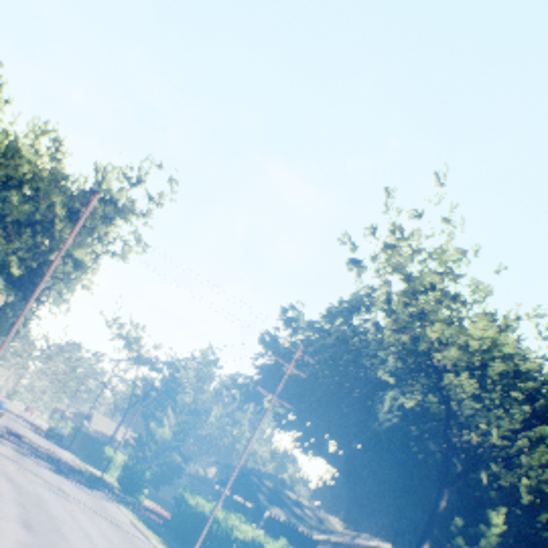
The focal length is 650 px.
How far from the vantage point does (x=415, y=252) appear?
4176 cm

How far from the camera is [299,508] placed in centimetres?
4956

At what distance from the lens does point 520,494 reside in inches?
1518

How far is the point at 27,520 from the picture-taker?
1869 centimetres

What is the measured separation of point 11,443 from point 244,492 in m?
18.6

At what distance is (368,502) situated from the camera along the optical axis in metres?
74.5

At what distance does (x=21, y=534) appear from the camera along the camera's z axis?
16293mm

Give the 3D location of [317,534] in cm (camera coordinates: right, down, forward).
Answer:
(316, 1930, 4610)

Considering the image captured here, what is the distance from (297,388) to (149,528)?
143 ft

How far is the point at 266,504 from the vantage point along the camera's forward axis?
45765 mm

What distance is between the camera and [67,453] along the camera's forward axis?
213 ft

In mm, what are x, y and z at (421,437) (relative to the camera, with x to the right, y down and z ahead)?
(15045, 17265, 67355)

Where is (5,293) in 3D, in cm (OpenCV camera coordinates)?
(-2912, 228, 6790)

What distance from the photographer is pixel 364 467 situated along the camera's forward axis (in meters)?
73.7
